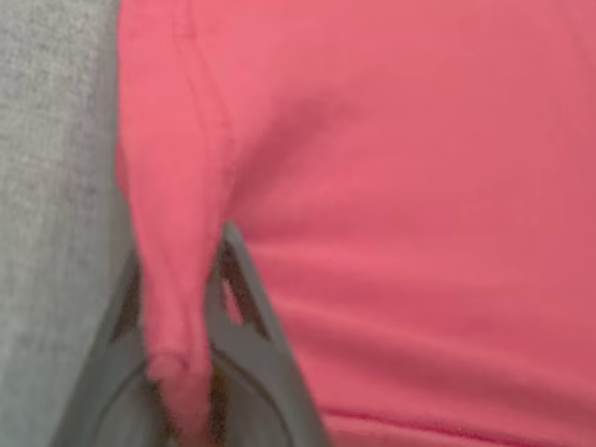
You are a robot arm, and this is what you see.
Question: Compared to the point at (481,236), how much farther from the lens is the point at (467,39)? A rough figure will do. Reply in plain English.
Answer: In this image, the point at (467,39) is behind the point at (481,236) by roughly 6 centimeters.

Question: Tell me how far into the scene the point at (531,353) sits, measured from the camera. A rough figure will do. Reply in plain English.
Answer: The distance between the lens and the point at (531,353) is 14 centimeters.

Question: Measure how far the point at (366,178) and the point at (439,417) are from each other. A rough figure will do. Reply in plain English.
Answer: The Euclidean distance from the point at (366,178) to the point at (439,417) measures 5 centimeters.

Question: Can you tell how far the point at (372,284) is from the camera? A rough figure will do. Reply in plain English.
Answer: The point at (372,284) sits 13 centimeters from the camera.

